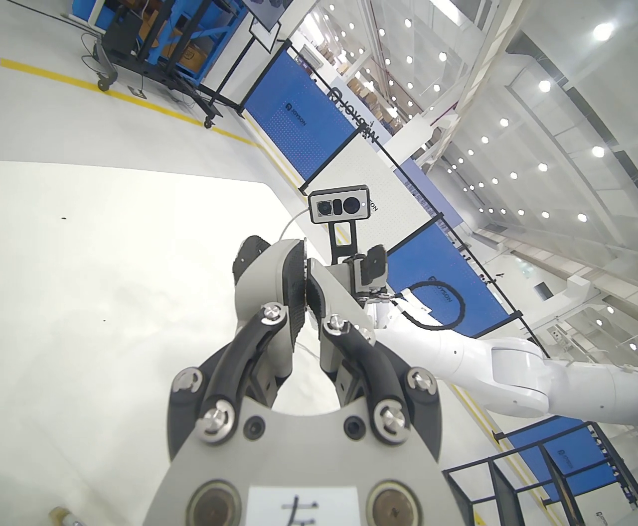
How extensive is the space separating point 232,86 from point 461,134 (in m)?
5.55

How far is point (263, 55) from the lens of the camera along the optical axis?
277.7 centimetres

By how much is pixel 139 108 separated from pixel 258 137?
1.76 meters

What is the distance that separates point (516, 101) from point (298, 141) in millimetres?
3981

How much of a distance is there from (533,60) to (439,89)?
2.48 meters

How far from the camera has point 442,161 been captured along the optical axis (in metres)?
6.18

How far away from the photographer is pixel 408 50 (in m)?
4.91

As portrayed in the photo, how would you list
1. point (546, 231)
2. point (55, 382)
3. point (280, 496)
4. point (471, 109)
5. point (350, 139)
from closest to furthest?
1. point (280, 496)
2. point (55, 382)
3. point (350, 139)
4. point (471, 109)
5. point (546, 231)

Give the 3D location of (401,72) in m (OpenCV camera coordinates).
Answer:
(2.242, -4.653, 5.595)

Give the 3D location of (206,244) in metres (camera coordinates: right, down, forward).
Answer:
(-0.183, -0.032, 0.420)

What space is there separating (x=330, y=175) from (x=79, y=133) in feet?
8.19

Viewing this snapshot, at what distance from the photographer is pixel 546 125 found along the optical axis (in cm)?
362.7

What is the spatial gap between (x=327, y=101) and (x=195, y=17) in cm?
157.5

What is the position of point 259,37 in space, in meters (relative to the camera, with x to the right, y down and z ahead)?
(-0.496, -2.237, 2.239)

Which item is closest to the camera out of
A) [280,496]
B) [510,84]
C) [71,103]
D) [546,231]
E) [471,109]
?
[280,496]

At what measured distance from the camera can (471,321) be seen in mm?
2919

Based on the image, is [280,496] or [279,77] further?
[279,77]

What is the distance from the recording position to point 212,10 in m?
2.09

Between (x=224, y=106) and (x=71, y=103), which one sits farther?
(x=224, y=106)

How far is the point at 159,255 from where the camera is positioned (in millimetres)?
336

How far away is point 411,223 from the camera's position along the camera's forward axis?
9.625 ft

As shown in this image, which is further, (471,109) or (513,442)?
(471,109)

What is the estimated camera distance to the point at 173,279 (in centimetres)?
33.3
